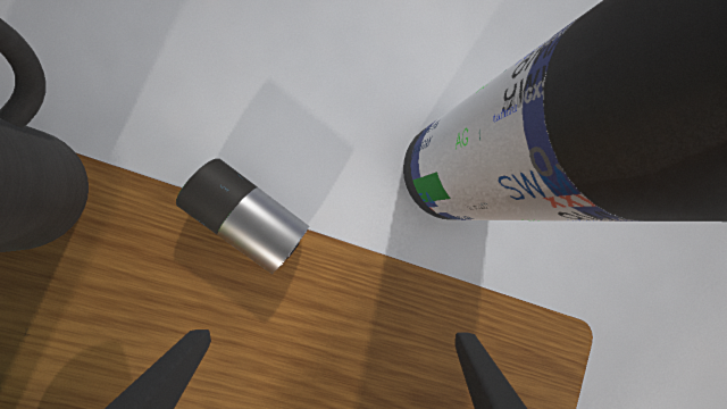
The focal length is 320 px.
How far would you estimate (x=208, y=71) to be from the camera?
0.624 feet

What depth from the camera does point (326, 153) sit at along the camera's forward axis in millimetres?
202

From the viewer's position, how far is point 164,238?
181 mm

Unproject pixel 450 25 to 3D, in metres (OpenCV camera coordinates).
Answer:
(0.061, -0.125, 0.223)

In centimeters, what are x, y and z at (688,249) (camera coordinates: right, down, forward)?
(26.0, 3.6, 25.5)

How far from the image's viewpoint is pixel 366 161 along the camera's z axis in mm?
207

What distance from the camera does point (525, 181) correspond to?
106 mm

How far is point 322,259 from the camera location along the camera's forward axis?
19.8 centimetres

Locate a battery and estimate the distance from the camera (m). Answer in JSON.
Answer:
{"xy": [241, 214], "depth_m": 0.159}

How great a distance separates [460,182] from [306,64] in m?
0.126

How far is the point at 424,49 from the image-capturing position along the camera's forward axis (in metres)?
0.218

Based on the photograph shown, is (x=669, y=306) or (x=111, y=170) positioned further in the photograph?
(x=669, y=306)

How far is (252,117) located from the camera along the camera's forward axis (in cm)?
19.4

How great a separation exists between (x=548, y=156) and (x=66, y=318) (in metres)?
0.238

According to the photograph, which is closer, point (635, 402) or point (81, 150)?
point (81, 150)

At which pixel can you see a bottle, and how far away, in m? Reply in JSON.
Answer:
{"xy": [591, 125], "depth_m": 0.077}

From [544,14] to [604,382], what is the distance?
0.276 m

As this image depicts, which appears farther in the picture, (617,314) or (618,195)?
(617,314)

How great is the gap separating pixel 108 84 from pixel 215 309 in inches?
5.53
